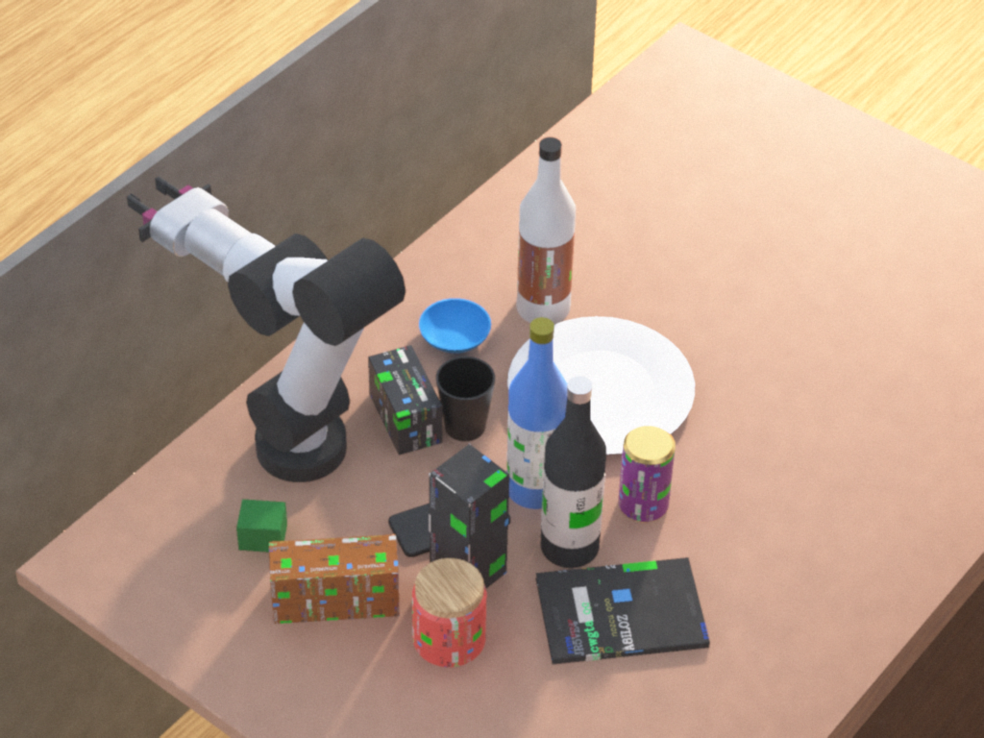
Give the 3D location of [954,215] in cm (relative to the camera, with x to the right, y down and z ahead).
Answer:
(67.9, -22.5, 339.4)

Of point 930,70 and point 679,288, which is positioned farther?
point 930,70

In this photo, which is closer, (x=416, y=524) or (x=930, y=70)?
(x=416, y=524)

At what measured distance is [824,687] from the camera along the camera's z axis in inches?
110.70

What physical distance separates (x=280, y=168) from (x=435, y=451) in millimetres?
505

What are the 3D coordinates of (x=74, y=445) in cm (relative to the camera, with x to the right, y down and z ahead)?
(-57.8, 10.6, 320.1)

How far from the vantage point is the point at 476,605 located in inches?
108.63

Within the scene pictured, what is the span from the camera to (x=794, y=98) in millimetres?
3571

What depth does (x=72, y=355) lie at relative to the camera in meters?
3.094

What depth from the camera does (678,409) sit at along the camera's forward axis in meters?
3.103

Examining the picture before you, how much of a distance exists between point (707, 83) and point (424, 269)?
60.3cm

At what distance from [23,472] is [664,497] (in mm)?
873

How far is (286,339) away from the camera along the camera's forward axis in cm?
352.7

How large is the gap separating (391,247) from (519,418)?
0.831 meters

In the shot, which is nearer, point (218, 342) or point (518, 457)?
point (518, 457)

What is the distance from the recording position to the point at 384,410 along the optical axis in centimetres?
306.6

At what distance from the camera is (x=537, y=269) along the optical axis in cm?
315.0
